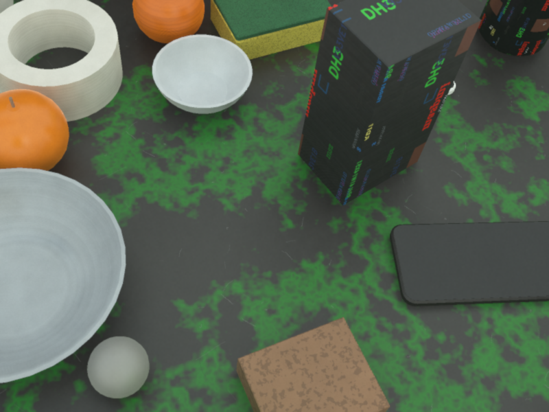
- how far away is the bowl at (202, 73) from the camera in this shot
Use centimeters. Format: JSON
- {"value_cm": 66.2}
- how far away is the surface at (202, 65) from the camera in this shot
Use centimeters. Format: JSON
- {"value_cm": 66.3}
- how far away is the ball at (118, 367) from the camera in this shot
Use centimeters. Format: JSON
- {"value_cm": 46.0}
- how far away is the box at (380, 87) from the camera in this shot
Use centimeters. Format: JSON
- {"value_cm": 47.1}
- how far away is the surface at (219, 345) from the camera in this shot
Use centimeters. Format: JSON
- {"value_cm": 51.9}
